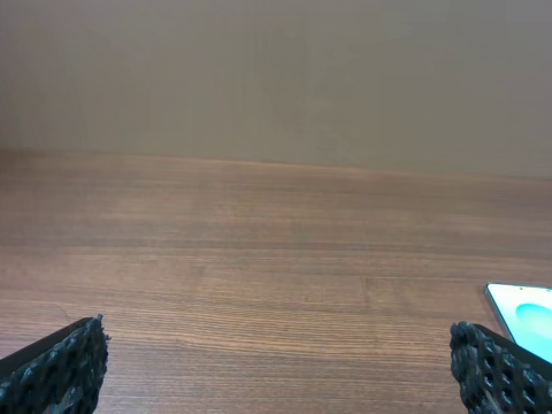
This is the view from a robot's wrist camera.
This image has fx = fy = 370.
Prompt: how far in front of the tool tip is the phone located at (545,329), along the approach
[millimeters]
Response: 173 millimeters.

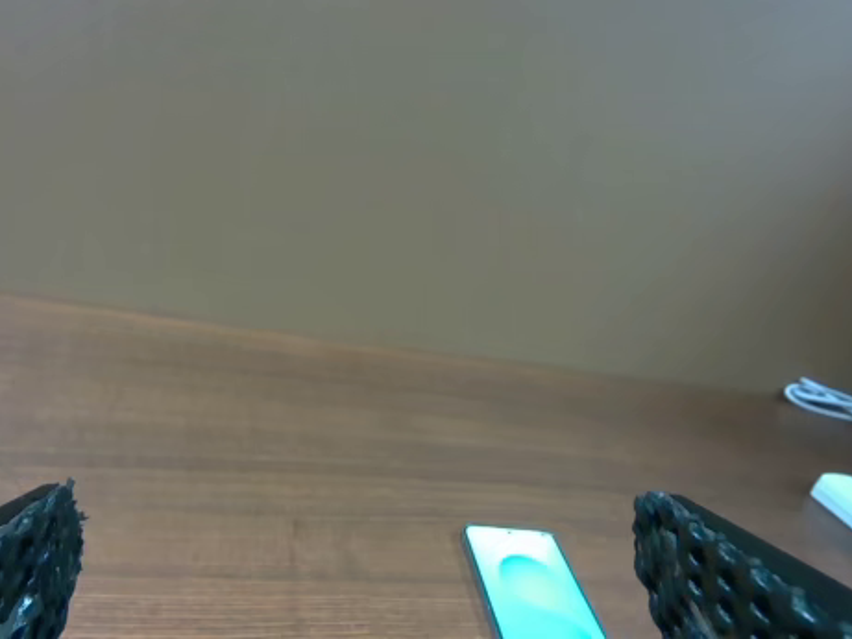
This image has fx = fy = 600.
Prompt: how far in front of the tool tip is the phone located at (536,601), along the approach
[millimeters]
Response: 182 millimeters.

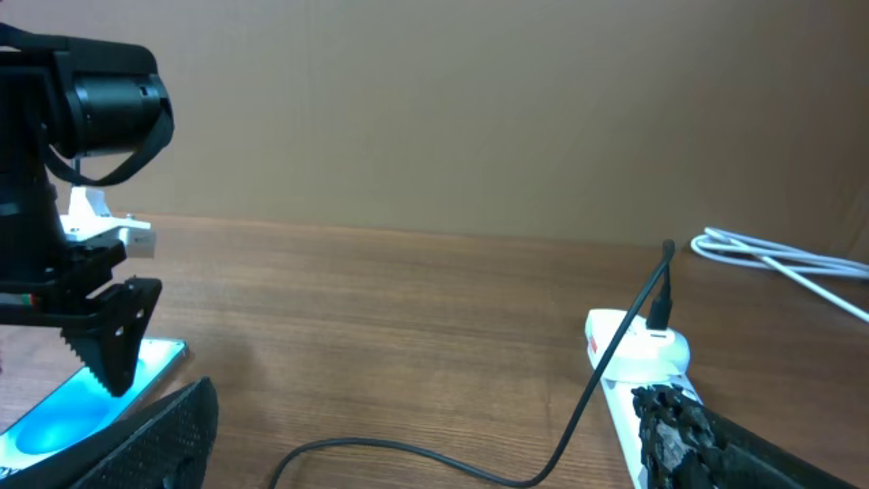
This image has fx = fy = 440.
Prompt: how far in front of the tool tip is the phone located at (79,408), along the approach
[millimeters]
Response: 165 millimeters.

